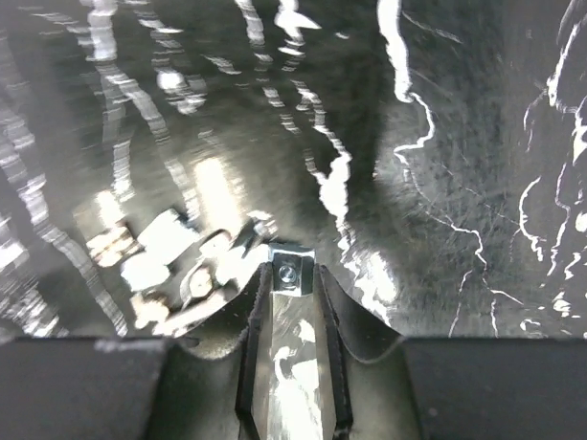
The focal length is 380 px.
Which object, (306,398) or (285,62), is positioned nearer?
(285,62)

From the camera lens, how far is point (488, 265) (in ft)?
0.578

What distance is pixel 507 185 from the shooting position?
0.531ft

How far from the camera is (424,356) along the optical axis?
32 mm

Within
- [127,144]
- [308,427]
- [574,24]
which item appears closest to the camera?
[574,24]

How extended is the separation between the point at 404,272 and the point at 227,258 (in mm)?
88

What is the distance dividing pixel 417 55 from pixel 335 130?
0.043 m

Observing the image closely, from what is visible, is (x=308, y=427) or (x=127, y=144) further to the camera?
(x=308, y=427)

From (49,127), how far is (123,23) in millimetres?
61

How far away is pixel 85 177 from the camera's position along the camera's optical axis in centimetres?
18.2

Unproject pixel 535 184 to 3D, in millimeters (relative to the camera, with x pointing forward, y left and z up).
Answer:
(160, -105, 16)

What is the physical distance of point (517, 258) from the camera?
0.173 meters

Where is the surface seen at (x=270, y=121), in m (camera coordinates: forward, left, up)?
(0.163, 0.010, 0.043)

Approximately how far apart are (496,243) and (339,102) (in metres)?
0.097

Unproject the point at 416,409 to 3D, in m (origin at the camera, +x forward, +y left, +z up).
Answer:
(0.029, -0.010, -0.015)

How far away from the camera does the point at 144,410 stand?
0.030m

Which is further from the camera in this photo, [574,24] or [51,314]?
[51,314]

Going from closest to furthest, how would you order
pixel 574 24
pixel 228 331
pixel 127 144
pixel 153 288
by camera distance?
pixel 228 331 < pixel 574 24 < pixel 127 144 < pixel 153 288

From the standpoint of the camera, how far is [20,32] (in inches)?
6.32

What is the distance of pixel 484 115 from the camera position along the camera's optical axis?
153 millimetres

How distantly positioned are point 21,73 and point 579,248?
0.866ft

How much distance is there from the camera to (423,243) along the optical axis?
6.92 inches
